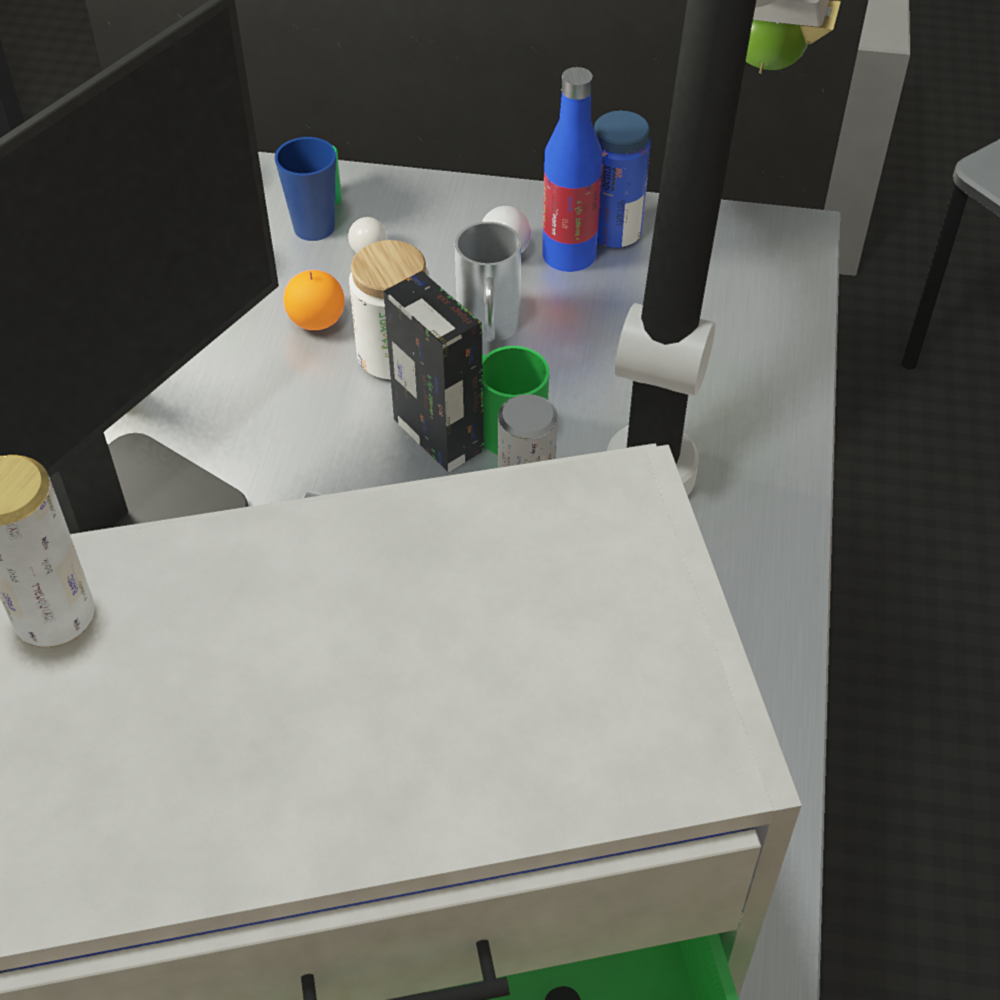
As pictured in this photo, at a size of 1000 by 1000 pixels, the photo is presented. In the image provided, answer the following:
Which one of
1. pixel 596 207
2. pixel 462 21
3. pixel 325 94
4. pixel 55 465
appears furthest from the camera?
pixel 325 94

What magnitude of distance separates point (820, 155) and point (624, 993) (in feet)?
4.062

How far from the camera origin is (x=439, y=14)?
189.1 centimetres

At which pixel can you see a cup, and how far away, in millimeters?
[308,185], 1593 millimeters

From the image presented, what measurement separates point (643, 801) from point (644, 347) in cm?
50.7

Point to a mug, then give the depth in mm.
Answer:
[490, 281], 1482 mm

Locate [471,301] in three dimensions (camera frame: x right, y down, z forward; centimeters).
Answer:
(-2.9, -20.4, 152.1)

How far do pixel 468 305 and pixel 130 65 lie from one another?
49.3 cm

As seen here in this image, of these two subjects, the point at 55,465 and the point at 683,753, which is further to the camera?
the point at 55,465

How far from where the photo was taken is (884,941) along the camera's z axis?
210.0 cm

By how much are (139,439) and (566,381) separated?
0.433 metres

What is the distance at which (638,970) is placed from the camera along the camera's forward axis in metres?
1.107

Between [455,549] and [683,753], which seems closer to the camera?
[683,753]

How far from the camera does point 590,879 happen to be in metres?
0.874

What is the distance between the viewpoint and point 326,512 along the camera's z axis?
1.025 metres

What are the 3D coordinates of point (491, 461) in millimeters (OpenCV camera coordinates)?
(-8, -38, 1455)

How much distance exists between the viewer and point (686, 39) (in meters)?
1.117

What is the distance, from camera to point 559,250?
161.1cm

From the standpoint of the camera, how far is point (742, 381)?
152.4cm
